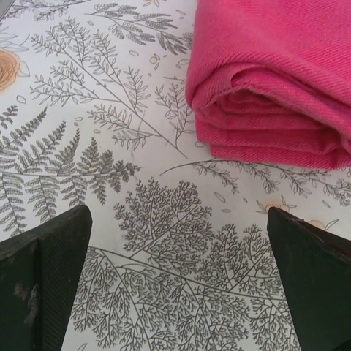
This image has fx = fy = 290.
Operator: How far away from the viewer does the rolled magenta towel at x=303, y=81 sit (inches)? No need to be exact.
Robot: About 5 inches from the camera.
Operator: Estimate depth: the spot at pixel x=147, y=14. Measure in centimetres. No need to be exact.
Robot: Approximately 24 centimetres.
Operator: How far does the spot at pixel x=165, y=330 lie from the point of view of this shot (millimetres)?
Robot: Roughly 159 millimetres from the viewpoint.
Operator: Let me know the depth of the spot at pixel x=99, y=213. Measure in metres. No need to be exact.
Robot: About 0.18 metres.
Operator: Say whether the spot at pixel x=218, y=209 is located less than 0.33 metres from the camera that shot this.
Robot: Yes.
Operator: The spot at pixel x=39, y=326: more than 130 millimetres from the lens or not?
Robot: No.
